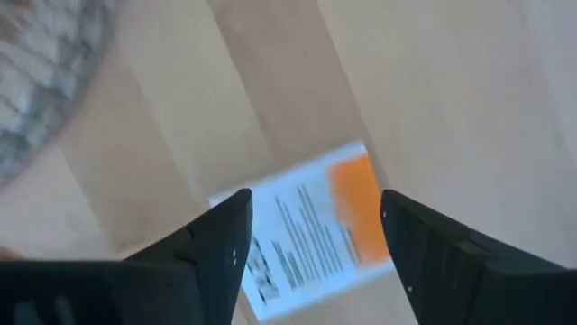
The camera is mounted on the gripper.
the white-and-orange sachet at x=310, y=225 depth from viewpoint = 15 cm.
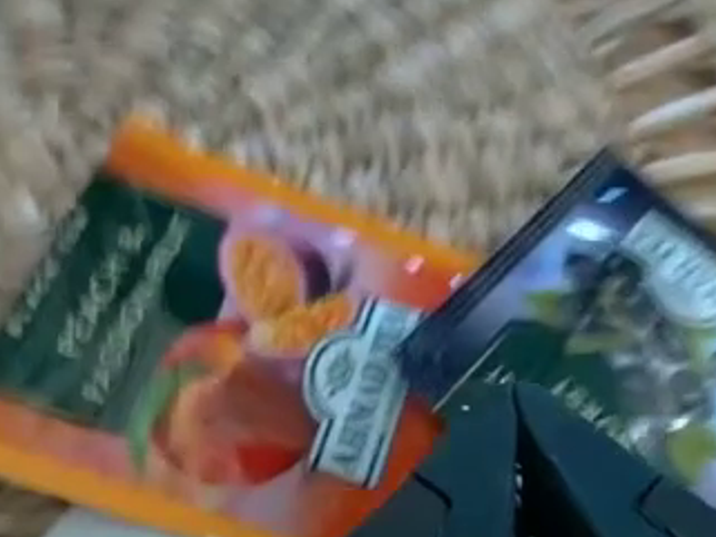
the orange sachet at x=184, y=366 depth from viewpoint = 12 cm.
